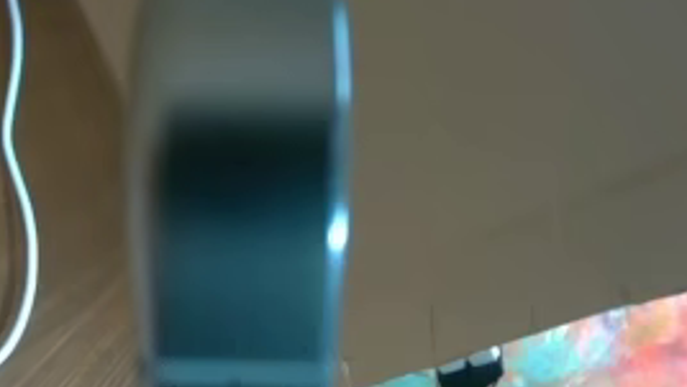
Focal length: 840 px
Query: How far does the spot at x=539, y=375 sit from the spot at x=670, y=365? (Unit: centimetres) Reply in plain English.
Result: That's roughly 35.0 centimetres.
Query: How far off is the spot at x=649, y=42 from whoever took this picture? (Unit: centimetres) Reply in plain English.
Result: About 87.9 centimetres from the camera.
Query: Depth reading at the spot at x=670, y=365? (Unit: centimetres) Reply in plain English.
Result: 240.5 centimetres, roughly.
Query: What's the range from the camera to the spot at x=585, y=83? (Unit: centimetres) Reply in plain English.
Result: 89.0 centimetres or so.
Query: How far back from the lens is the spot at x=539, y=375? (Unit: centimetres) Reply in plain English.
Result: Looks like 245.7 centimetres.
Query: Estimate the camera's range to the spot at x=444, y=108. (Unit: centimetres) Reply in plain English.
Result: The spot at x=444, y=108 sits about 90.2 centimetres away.
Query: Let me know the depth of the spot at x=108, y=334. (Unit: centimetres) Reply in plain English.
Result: 73.8 centimetres or so.
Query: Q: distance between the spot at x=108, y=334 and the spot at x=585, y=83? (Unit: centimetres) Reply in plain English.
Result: Close to 53.5 centimetres.
